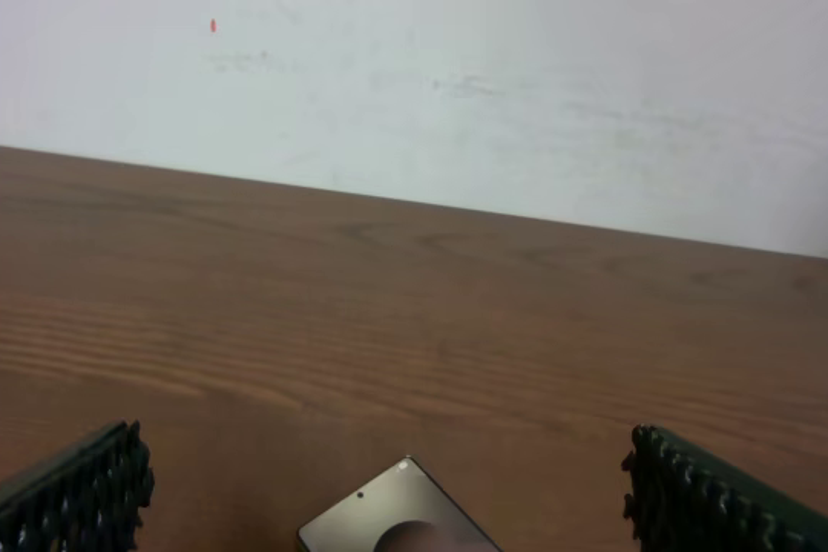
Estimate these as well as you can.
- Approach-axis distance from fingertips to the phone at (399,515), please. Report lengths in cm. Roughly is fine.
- About 10 cm, forward only.
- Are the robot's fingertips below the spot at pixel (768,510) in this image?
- No.
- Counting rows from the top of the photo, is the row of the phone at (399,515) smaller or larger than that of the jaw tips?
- The row number is larger for the phone at (399,515).
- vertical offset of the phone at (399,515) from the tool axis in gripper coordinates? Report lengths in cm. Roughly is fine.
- The gripper should go 15 cm down.
